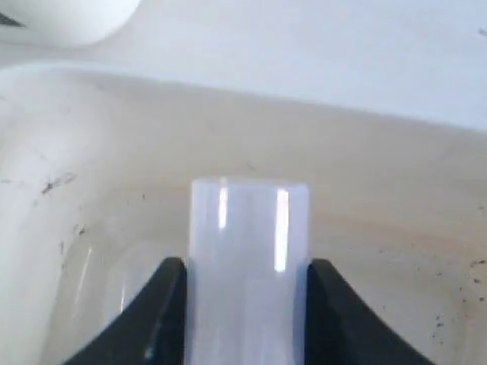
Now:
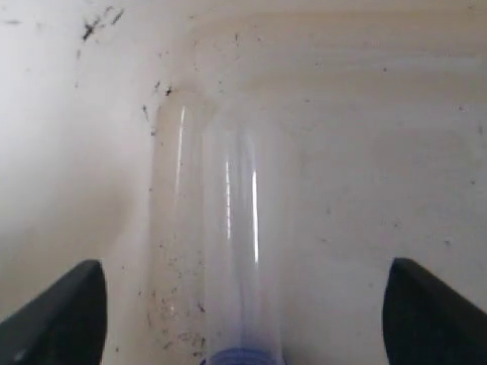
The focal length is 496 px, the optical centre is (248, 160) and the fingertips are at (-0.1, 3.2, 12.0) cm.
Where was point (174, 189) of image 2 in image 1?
[71, 314]
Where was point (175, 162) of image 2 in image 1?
[75, 292]
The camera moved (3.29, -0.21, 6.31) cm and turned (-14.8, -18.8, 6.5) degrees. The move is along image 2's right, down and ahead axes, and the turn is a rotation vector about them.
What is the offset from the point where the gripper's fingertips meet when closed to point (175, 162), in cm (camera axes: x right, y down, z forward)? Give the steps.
Same point in image 1: (75, 292)
Lens distortion: small
Without the rotation = (75, 292) rotated by (14.8, 18.8, -6.5) degrees = (255, 165)
Parallax in x = 255 - 175 = 80 px
Pixels from centre = 255 - 248 = 7 px
Depth = (focal length * move right - pixels from centre * move ahead) / parallax = (496 * 3.29 - 7 * 6.31) / 80 = (1631.84 - 44.17) / 80 = 1587.67 / 80 = 19.8 cm
Right of the camera = (x - centre x) * depth / focal length = (175 - 248) * 19.8 / 496 = -2.9 cm
Down from the camera = (y - centre y) * depth / focal length = (162 - 160) * 19.8 / 496 = 0.1 cm
From the fingertips = (right, down, depth) - fingertips = (-2.9, 0.1, 19.8) - (-0.1, 3.2, 12.0) = (-2.8, -3.1, 7.8) cm
Between the fingers? no
